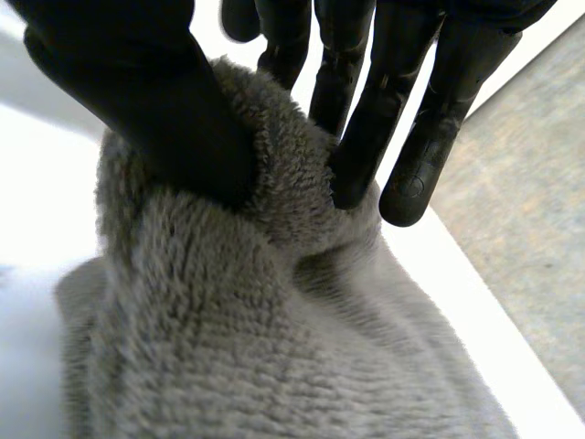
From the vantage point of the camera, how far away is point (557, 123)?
0.65 metres

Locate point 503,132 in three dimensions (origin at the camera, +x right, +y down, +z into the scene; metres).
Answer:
(0.434, -0.171, 0.724)

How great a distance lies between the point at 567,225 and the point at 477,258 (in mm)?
149

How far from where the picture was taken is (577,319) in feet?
1.73

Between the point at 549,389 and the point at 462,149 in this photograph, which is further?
the point at 462,149

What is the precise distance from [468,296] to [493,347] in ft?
0.30

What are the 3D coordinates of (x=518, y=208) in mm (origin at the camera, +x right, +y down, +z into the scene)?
(416, -15, 648)

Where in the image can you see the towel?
[275,347]

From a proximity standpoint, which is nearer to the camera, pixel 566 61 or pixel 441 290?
pixel 441 290

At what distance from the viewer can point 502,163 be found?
0.70 meters

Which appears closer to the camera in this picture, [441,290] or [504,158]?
[441,290]

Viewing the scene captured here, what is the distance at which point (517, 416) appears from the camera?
1.235 feet

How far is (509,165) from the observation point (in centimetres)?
68.9

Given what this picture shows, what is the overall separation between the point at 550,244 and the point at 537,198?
0.293 ft

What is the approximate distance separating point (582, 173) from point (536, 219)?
0.10 m

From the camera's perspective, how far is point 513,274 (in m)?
0.61

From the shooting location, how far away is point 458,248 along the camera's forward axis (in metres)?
0.70

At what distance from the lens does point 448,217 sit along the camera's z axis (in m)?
0.75
